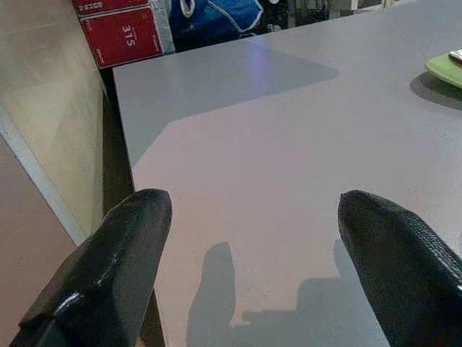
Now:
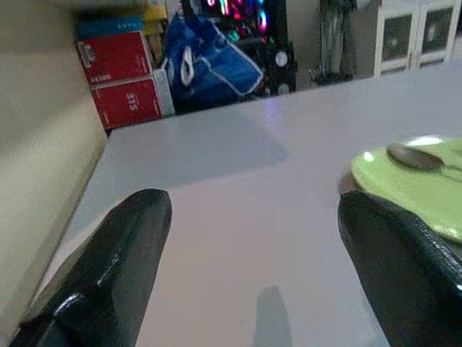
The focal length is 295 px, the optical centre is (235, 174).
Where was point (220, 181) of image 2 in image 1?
[279, 97]
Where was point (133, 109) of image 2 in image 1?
[130, 45]
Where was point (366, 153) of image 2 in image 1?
[432, 58]
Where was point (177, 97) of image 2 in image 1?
[175, 33]
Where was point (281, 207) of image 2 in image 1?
[365, 110]
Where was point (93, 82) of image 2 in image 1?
[82, 10]
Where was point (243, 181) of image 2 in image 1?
[306, 95]
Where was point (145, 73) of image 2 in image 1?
[142, 1]
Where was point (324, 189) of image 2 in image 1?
[400, 92]
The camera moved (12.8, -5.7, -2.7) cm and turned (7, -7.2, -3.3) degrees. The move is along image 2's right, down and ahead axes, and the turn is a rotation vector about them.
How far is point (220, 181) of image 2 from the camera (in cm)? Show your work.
In image 1: (279, 97)
Lens distortion: small
Corrected for the turn = (279, 97) rotated by (-7, 7.2, 3.3) degrees = (320, 137)
Parallax in x = 320 - 220 = 100 px
Pixels from centre = 320 - 235 = 85 px
Depth = (focal length * move right - pixels from centre * move ahead) / parallax = (295 * 12.8 - 85 * (-2.7)) / 100 = (3776 - (-229.5)) / 100 = 4005.5 / 100 = 40.1 cm
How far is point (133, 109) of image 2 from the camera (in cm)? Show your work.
In image 1: (130, 45)
Lens distortion: small
Corrected for the turn = (130, 45) rotated by (-7, 7.2, 3.3) degrees = (180, 85)
Parallax in x = 180 - 133 = 47 px
Pixels from centre = 180 - 235 = -55 px
Depth = (focal length * move right - pixels from centre * move ahead) / parallax = (295 * 12.8 - (-55) * (-2.7)) / 47 = (3776 - 148.5) / 47 = 3627.5 / 47 = 77.2 cm
